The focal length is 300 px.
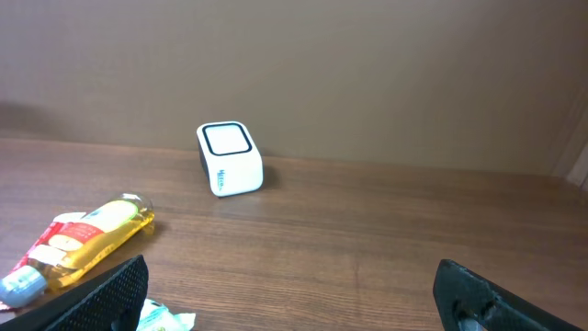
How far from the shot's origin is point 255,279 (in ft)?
1.09

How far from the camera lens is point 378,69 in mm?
544

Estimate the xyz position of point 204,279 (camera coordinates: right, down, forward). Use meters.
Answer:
(-0.096, 0.127, 0.328)

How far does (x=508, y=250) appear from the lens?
0.40 meters

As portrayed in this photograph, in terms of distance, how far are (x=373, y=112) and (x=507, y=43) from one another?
25.0 cm

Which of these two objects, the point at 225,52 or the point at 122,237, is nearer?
the point at 122,237

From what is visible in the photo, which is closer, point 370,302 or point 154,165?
point 370,302

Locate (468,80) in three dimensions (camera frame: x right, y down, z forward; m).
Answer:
(0.323, -0.153, 0.540)

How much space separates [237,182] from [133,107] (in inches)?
12.21

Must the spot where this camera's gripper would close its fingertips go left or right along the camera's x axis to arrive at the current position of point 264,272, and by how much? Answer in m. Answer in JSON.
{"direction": "left", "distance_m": 0.031}

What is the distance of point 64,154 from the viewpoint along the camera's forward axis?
0.59 m

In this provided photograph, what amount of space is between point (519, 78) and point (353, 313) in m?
0.52

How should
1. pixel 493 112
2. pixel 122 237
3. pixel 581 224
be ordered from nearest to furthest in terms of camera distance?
pixel 122 237 → pixel 581 224 → pixel 493 112

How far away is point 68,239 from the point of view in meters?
0.31

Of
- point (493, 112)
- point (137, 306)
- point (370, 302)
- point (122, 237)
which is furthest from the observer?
point (493, 112)

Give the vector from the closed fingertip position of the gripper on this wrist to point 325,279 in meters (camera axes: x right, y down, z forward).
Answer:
(0.039, 0.095, 0.243)

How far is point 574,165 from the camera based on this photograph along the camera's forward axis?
1.933ft

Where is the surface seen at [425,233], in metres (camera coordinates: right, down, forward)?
(0.191, 0.097, 0.421)

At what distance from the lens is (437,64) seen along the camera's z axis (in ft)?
1.75

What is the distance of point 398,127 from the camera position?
1.933 feet

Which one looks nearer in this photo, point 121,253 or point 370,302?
point 370,302

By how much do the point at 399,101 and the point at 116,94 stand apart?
1.847 ft

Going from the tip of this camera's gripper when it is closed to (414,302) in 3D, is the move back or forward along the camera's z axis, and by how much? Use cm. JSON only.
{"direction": "forward", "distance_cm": 21.9}

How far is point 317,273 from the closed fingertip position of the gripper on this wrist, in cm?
26.7

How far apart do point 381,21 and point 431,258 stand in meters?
0.39

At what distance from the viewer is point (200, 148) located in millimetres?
490

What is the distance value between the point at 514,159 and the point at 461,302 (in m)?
0.66
